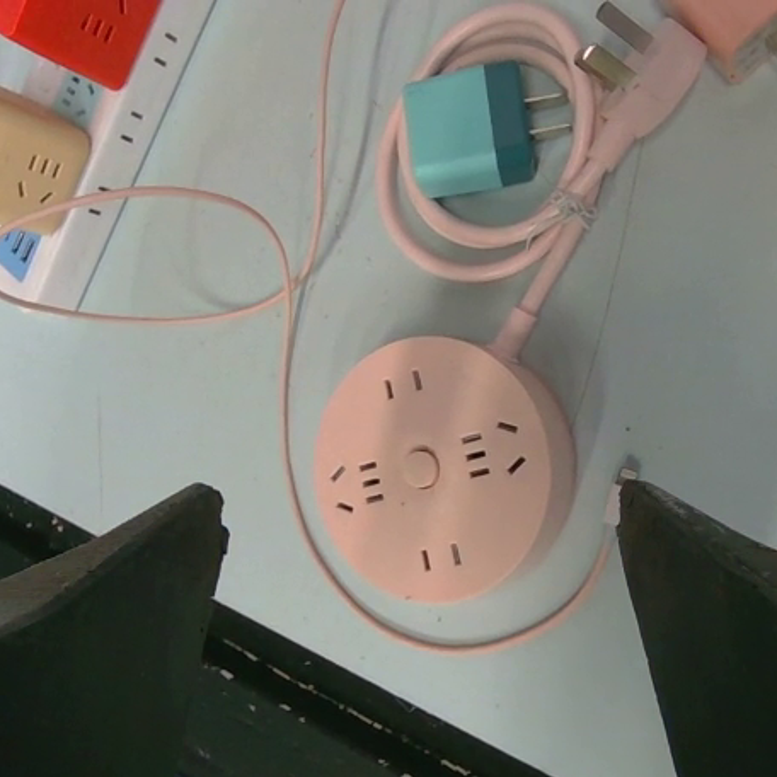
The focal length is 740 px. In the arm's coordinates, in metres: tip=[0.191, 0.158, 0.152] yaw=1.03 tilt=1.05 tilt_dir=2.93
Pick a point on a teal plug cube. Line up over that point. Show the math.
Teal plug cube: pixel (467, 118)
Going straight down, the gripper lands at: (605, 485)
Offset right in the picture ≈ -0.037 m
Offset up in the picture ≈ 0.133 m
Picture right, in the arm's axes = (cos(yaw), sin(yaw)) = (cos(1.03), sin(1.03)) = (0.515, 0.857)
Picture up, in the arm's axes = (-sin(yaw), cos(yaw)) = (-0.857, 0.515)
Move = offset right × picture right + offset up × picture up = -0.037 × (0.515, 0.857) + 0.133 × (-0.857, 0.515) = (-0.133, 0.037) m
Target = tip + move = (0.191, 0.158) + (-0.133, 0.037) = (0.058, 0.195) m
Length of the move = √((-0.133)² + 0.037²) = 0.138 m
Lined up before the move (within 0.02 m)? 0.138 ≥ 0.02, so no
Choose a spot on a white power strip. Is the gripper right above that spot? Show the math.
White power strip: pixel (36, 264)
Going straight down, the gripper lands at: (605, 485)
Offset right in the picture ≈ -0.284 m
Offset up in the picture ≈ 0.112 m
Picture right, in the arm's axes = (cos(yaw), sin(yaw)) = (cos(1.03), sin(1.03)) = (0.515, 0.857)
Picture up, in the arm's axes = (-sin(yaw), cos(yaw)) = (-0.857, 0.515)
Move = offset right × picture right + offset up × picture up = -0.284 × (0.515, 0.857) + 0.112 × (-0.857, 0.515) = (-0.242, -0.186) m
Target = tip + move = (0.191, 0.158) + (-0.242, -0.186) = (-0.051, -0.028) m
Length of the move = √((-0.242)² + (-0.186)²) = 0.305 m
Lined up (within 0.02 m)? 0.305 ≥ 0.02, so no
